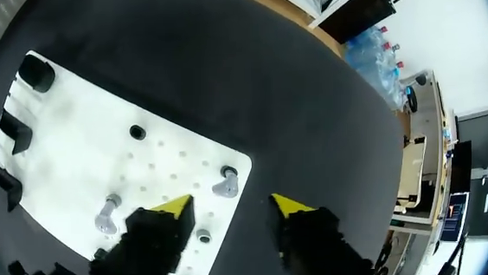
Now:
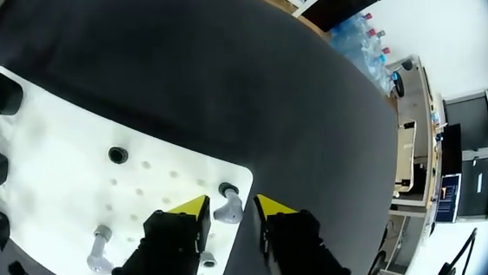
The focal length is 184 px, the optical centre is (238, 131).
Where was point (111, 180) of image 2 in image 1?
[128, 153]
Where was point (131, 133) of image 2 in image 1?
[149, 116]
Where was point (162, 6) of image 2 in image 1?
[183, 12]
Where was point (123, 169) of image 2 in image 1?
[139, 145]
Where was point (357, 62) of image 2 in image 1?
[371, 75]
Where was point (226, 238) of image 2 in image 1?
[223, 219]
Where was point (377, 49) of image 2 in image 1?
[391, 62]
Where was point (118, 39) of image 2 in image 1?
[144, 38]
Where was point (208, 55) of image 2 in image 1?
[221, 57]
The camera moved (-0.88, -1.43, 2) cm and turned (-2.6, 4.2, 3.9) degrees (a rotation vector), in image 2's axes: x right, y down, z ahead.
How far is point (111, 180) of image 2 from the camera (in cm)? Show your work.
Match in image 1: (128, 153)
Lens distortion: too large to triangulate
Depth ≈ 9.8 cm
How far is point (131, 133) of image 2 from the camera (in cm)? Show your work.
Match in image 1: (149, 116)
Lens distortion: too large to triangulate
Depth ≈ 10.8 cm
